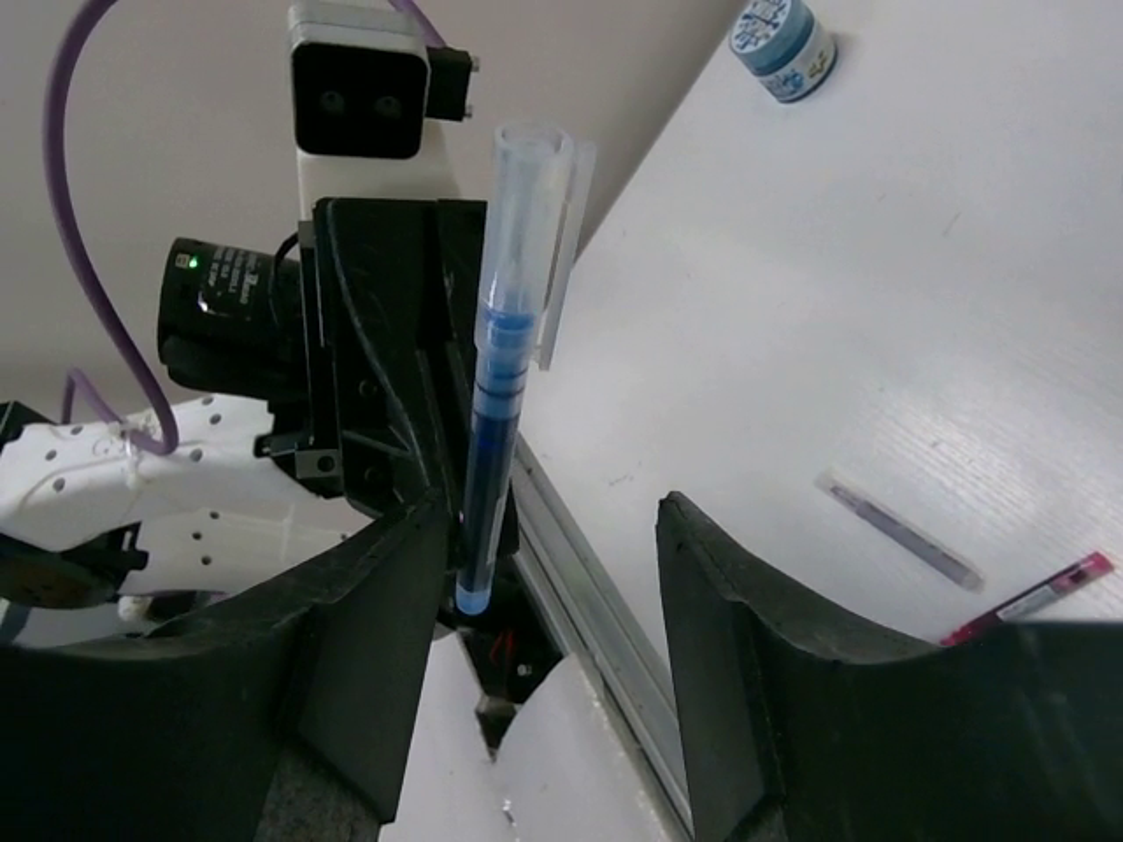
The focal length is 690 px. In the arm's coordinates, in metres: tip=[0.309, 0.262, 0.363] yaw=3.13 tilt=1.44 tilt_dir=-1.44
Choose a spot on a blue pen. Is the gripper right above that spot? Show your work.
Blue pen: pixel (544, 174)
Going straight down, the gripper lands at: (1040, 678)
Error right in the picture ≈ 0.048 m, ignoring height (the point only appears left of the landing spot because of the viewpoint)
Error up in the picture ≈ 0.028 m
Picture right, in the arm's axes = (cos(yaw), sin(yaw)) = (cos(3.13), sin(3.13)) = (-1.000, 0.012)
Picture up, in the arm's axes = (-sin(yaw), cos(yaw)) = (-0.012, -1.000)
Move = error right × picture right + error up × picture up = 0.048 × (-1.000, 0.012) + 0.028 × (-0.012, -1.000) = (-0.048, -0.027) m
Target = tip + move = (0.309, 0.262) + (-0.048, -0.027) = (0.261, 0.235) m
Length of the move = √((-0.048)² + (-0.027)²) = 0.055 m
Lined up (within 0.02 m)? 0.055 ≥ 0.02, so no
